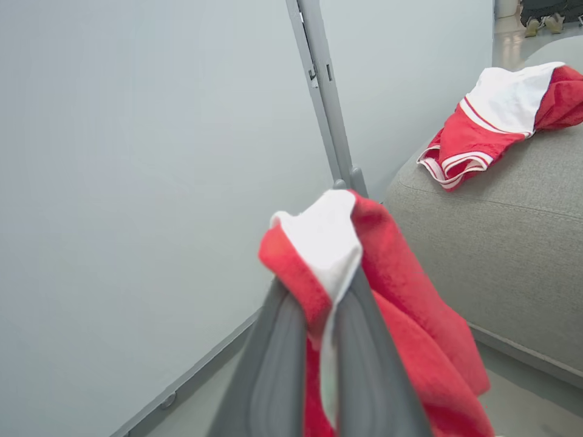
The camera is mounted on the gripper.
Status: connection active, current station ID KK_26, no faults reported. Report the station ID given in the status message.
The station ID is KK_26.
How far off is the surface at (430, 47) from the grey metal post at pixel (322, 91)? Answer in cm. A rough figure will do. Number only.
48
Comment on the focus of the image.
The gripper and the fabric it holds are blurry, while the background is somewhat sharper.
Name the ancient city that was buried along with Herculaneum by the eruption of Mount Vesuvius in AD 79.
The city was Pompeii.
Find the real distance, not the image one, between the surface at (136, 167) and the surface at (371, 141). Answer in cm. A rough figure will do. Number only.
60
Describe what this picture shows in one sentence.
A gripper holds a red and white piece of fabric in front of pale panels, with another red and white garment lying on a grey upholstered surface to the right.
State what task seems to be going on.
The gripper seems to be picking up or moving a red and white cloth item.
